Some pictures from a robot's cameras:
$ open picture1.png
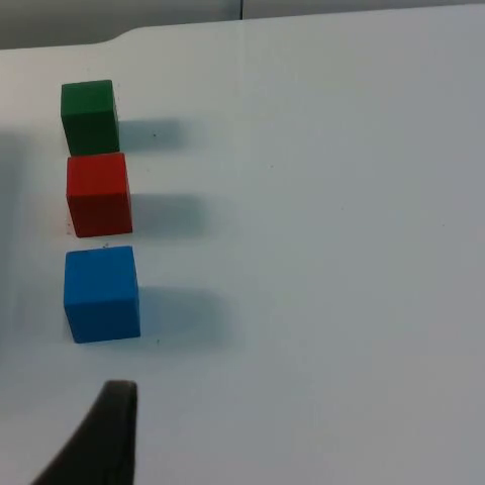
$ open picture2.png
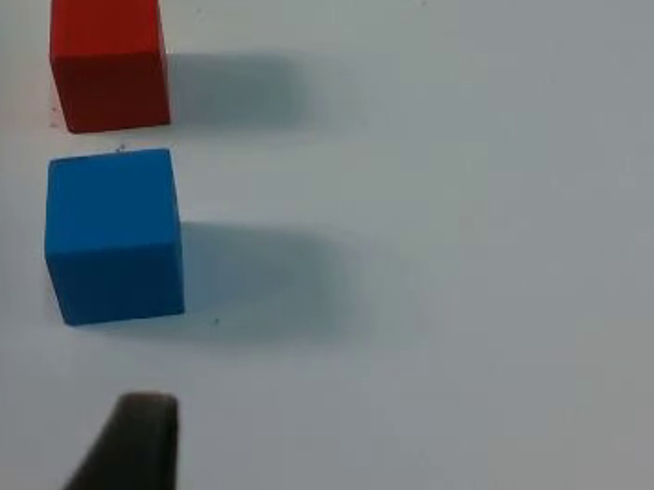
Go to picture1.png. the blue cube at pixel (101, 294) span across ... 0.049 meters
